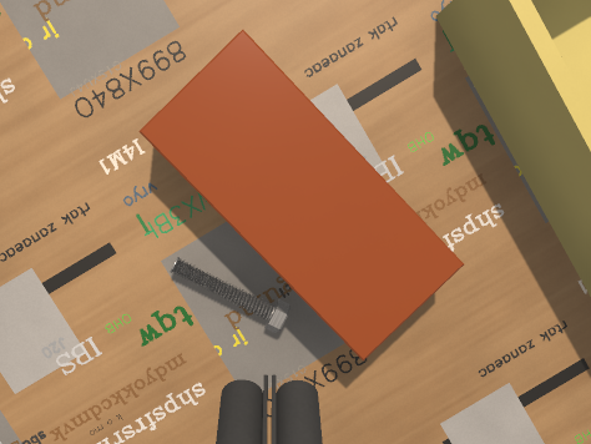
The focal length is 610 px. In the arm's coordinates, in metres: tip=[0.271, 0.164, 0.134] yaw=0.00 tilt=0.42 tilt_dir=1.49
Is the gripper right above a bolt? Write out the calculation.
Bolt: at (236, 294)
Spot straight below the gripper: (260, 304)
Offset right in the image ≈ -0.011 m
Offset up in the image ≈ 0.004 m
Image right, in the arm's axes = (cos(yaw), sin(yaw)) = (cos(0.00), sin(0.00)) = (1.000, 0.000)
Image up, in the arm's axes = (-sin(yaw), cos(yaw)) = (0.000, 1.000)
Move = offset right * image right + offset up * image up = -0.011 * (1.000, 0.000) + 0.004 * (0.000, 1.000) = (-0.011, 0.004) m
Target = tip + move = (0.271, 0.164) + (-0.011, 0.004) = (0.260, 0.168) m
Distance to move = sqrt((-0.011)^2 + 0.004^2) = 0.012 m
Lined up (within 0.02 m)? 0.012 < 0.02, so yes
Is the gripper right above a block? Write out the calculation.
Block: at (301, 195)
Spot straight below the gripper: (260, 304)
Offset right in the image ≈ 0.014 m
Offset up in the image ≈ 0.048 m
Image right, in the arm's axes = (cos(yaw), sin(yaw)) = (cos(0.00), sin(0.00)) = (1.000, 0.000)
Image up, in the arm's axes = (-sin(yaw), cos(yaw)) = (0.000, 1.000)
Move = offset right * image right + offset up * image up = 0.014 * (1.000, 0.000) + 0.048 * (0.000, 1.000) = (0.014, 0.048) m
Target = tip + move = (0.271, 0.164) + (0.014, 0.048) = (0.285, 0.212) m
Distance to move = sqrt(0.014^2 + 0.048^2) = 0.050 m
Lined up (within 0.02 m)? 0.050 >= 0.02, so no
